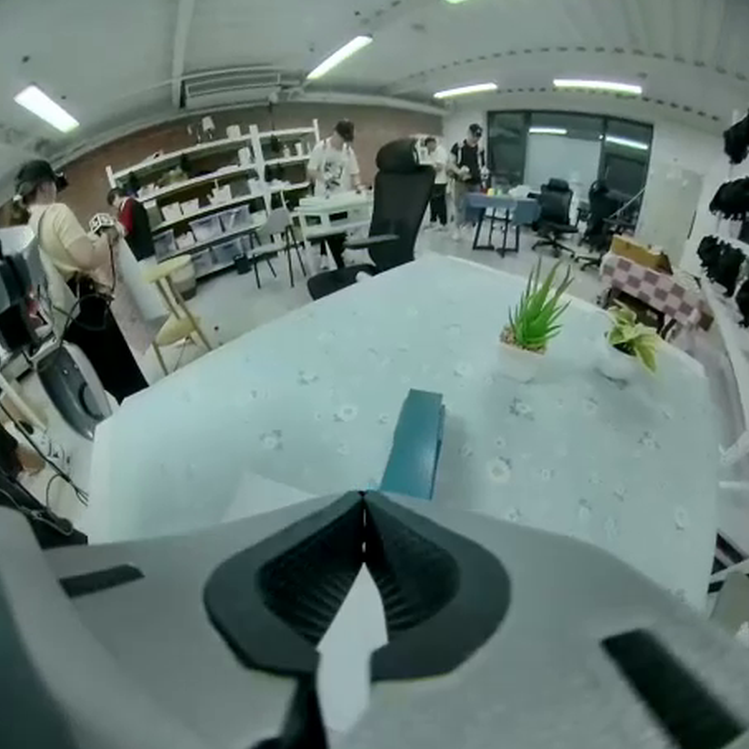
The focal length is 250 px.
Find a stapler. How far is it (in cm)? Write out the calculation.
Position in the image: (412, 442)
Edges: (391, 439), (440, 447)
Size in pixels = √((440 − 391)² + (447 − 439)²) = 50 px
True size ≈ 3.4 cm
Depth = focal length × true size ÷ size in pixels = 250 × 3.4 ÷ 50 = 17.0 cm
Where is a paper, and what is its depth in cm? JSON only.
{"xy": [253, 495], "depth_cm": 19.2}
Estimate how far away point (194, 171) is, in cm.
259.3
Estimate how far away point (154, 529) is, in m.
0.163
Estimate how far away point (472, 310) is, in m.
0.378
